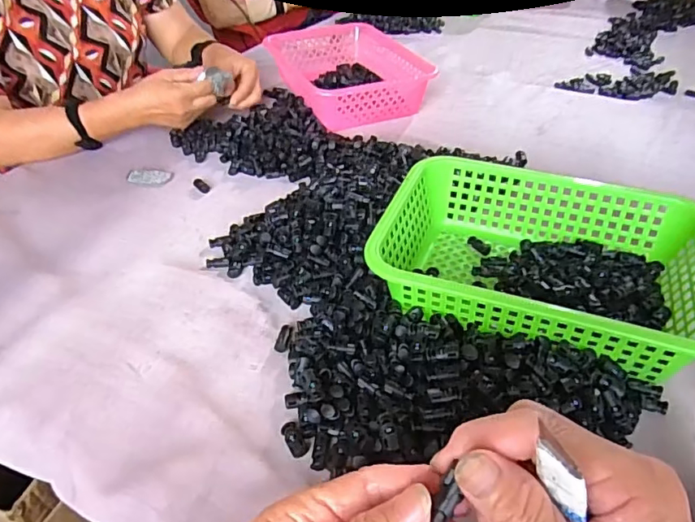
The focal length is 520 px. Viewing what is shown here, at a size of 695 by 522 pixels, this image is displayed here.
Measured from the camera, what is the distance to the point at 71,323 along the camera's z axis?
1.603ft

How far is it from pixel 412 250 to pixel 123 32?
720 mm

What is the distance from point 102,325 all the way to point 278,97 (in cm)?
58.4

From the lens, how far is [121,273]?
556 mm

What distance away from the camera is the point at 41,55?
2.682ft

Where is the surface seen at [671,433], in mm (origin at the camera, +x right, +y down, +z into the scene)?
(250, 134, 403)

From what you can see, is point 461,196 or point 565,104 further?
point 565,104

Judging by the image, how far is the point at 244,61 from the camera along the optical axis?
34.52 inches

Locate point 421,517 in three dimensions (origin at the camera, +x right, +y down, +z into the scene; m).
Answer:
(0.027, 0.094, 0.191)

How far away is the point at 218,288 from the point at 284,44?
2.066ft

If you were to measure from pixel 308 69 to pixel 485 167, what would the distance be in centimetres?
57.4

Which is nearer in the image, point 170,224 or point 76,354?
point 76,354

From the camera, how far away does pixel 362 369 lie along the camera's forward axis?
0.428 metres

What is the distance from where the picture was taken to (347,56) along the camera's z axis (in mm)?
1056

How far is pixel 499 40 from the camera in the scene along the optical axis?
132.2cm

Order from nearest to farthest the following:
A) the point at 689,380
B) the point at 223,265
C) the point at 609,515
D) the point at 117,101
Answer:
the point at 609,515 < the point at 689,380 < the point at 223,265 < the point at 117,101

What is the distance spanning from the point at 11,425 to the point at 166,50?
0.843 m

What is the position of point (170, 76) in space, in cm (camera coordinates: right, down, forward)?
(-26.6, -27.6, 78.0)

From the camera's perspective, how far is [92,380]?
43.3 centimetres

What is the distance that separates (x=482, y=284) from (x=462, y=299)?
0.096 meters

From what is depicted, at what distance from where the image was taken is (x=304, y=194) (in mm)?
623

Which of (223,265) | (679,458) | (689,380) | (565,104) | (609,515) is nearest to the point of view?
(609,515)

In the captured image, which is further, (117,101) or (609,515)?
(117,101)
